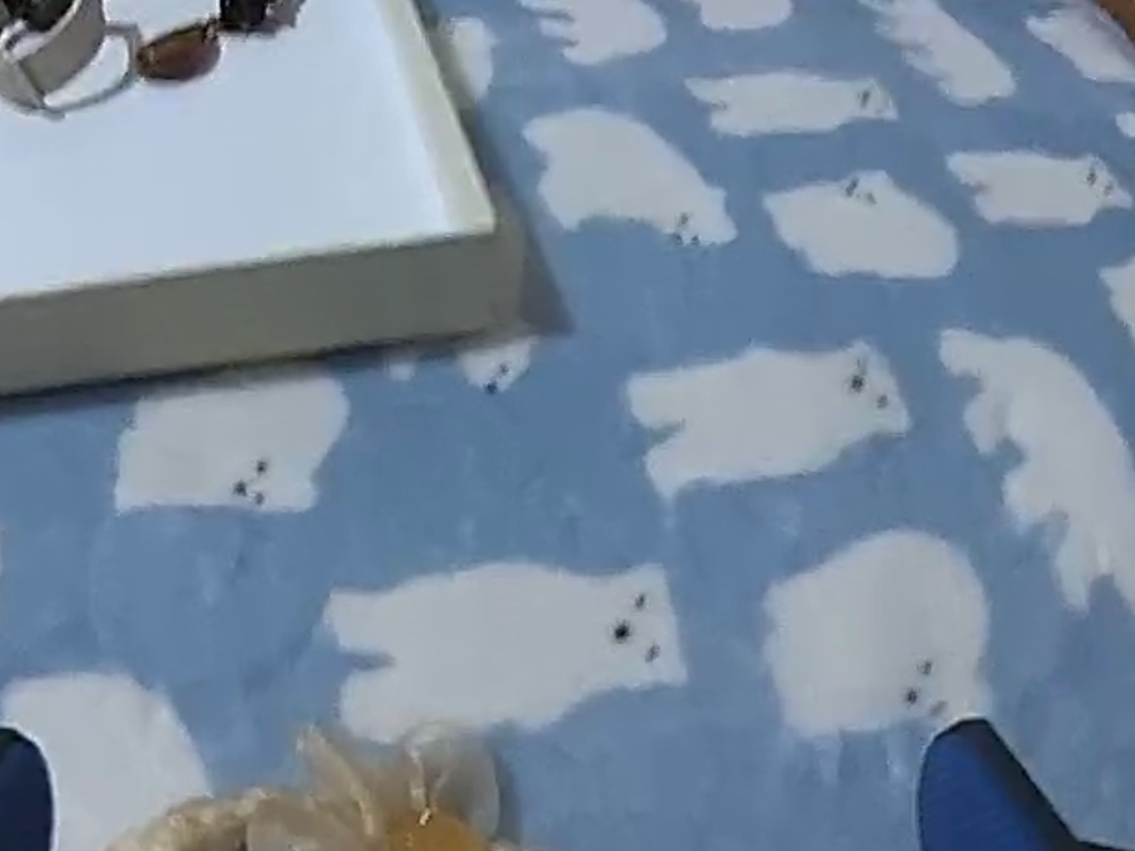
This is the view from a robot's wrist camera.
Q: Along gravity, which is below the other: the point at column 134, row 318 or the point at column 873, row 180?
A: point at column 873, row 180
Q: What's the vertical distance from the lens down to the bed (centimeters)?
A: 20.8
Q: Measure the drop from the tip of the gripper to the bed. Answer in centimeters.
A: 8.9
